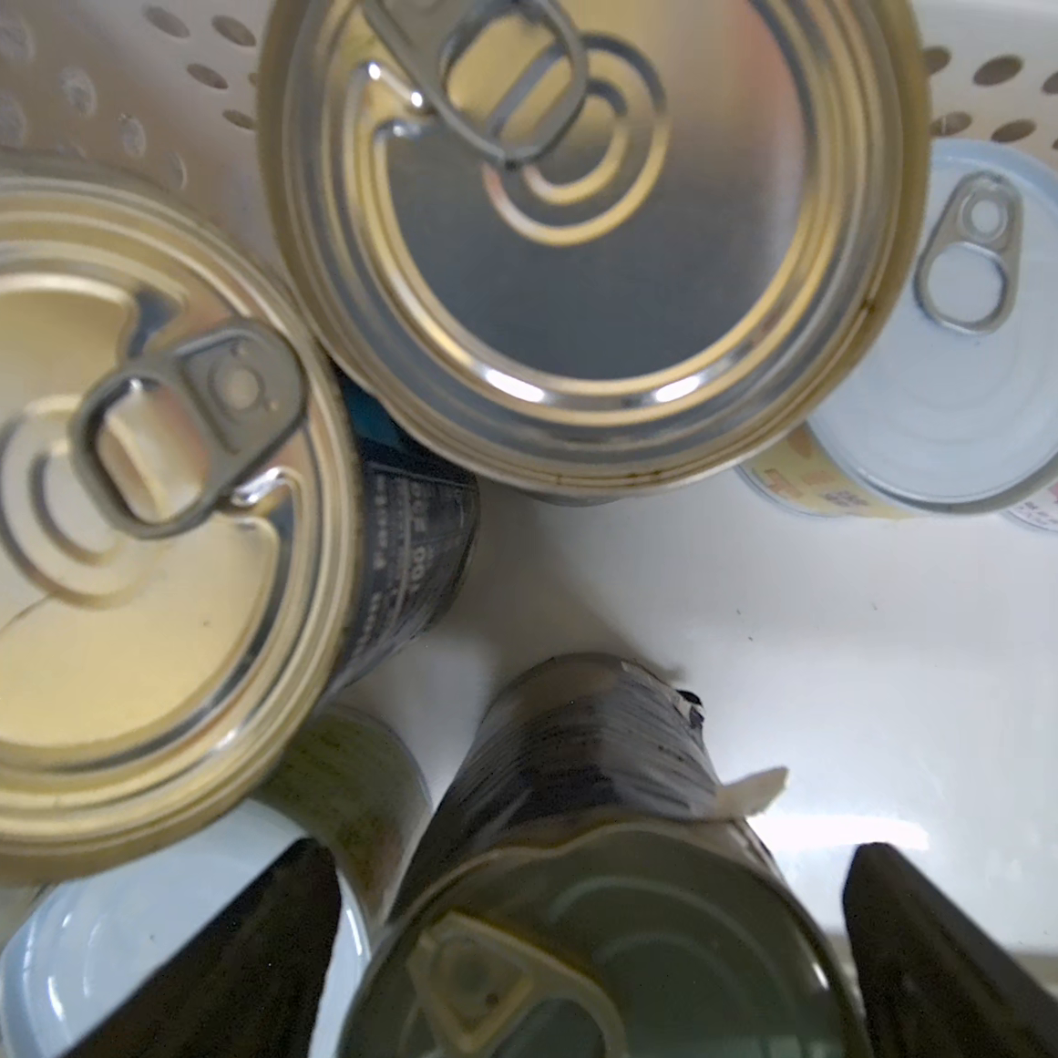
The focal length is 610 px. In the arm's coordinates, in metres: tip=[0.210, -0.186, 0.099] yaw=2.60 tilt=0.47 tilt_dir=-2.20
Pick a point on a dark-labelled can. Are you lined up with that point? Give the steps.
Dark-labelled can: pixel (76, 529)
Going straight down, the gripper lands at: (581, 875)
Offset right in the picture ~ -0.068 m
Offset up in the picture ~ 0.051 m
Picture right, in the arm's axes = (cos(yaw), sin(yaw)) = (cos(2.60), sin(2.60)) = (-0.857, 0.516)
Picture up, in the arm's axes = (-sin(yaw), cos(yaw)) = (-0.516, -0.857)
Move = offset right * picture right + offset up * picture up = -0.068 * (-0.857, 0.516) + 0.051 * (-0.516, -0.857) = (0.032, -0.079) m
Target = tip + move = (0.210, -0.186) + (0.032, -0.079) = (0.242, -0.265) m
Length of the move = sqrt(0.032**2 + (-0.079)**2) = 0.085 m
Lined up (within 0.02 m)? 0.085 >= 0.02, so no
